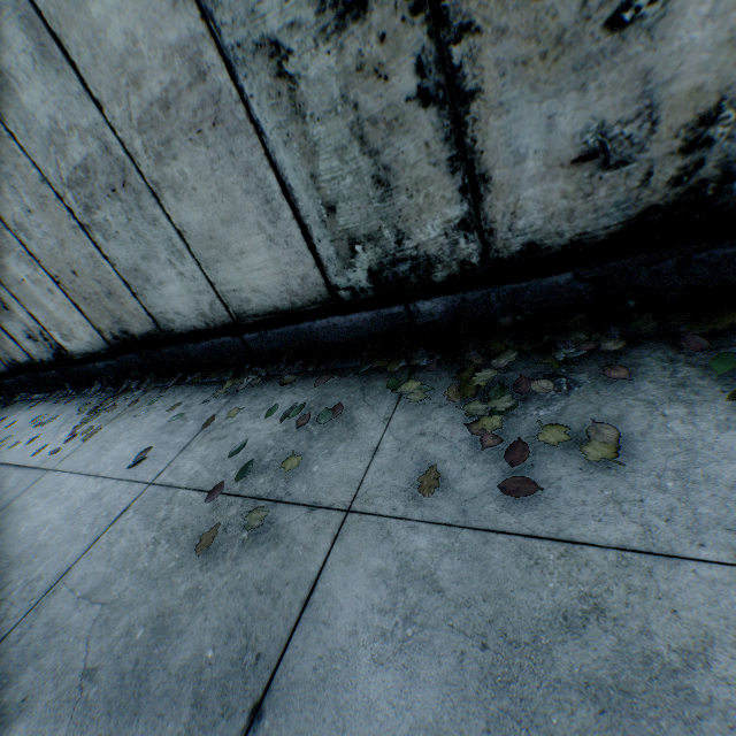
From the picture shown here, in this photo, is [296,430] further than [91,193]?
No

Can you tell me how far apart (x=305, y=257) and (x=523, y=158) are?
1.63 metres

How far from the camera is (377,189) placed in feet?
7.74

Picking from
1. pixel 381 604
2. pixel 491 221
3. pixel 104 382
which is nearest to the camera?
pixel 381 604

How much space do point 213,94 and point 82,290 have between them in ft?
10.4

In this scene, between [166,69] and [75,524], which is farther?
[75,524]

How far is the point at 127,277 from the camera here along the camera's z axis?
3.86m

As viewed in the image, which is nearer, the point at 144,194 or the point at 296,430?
the point at 296,430

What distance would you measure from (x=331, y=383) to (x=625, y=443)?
2.04m

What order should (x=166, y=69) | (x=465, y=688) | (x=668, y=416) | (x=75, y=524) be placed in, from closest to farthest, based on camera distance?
(x=465, y=688) → (x=668, y=416) → (x=166, y=69) → (x=75, y=524)

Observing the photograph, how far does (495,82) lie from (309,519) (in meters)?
2.42

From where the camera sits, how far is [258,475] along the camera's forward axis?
7.98 feet

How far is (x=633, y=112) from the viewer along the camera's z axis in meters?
1.72

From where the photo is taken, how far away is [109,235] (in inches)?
140

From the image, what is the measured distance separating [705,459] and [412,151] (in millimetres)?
2074

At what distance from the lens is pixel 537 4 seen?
1620 mm

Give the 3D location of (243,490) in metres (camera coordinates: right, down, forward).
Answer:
(-0.80, 0.79, 2.37)

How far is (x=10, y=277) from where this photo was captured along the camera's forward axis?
4742 millimetres

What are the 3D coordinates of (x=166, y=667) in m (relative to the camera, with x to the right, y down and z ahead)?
(-0.87, 1.30, 1.59)

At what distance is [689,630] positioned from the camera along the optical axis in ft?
3.54

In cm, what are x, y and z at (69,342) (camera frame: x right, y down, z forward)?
(-424, -37, 523)

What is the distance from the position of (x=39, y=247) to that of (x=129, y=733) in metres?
4.72

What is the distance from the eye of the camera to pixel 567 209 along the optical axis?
2047mm
